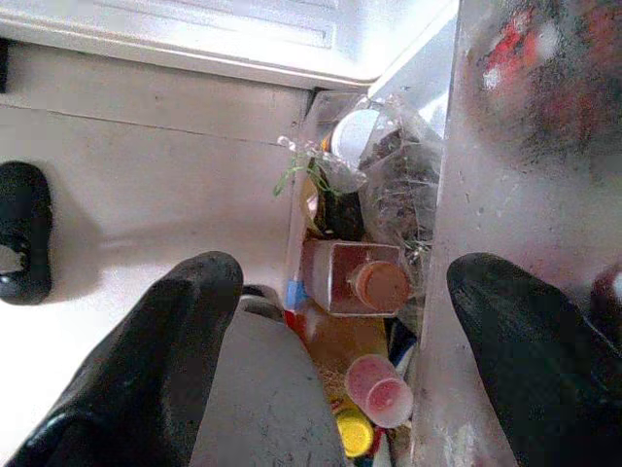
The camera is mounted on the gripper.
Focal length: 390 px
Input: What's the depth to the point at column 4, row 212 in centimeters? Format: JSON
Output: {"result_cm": 48.4}
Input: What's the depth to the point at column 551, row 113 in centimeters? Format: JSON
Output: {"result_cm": 12.1}
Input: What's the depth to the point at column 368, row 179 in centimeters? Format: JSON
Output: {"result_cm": 42.6}
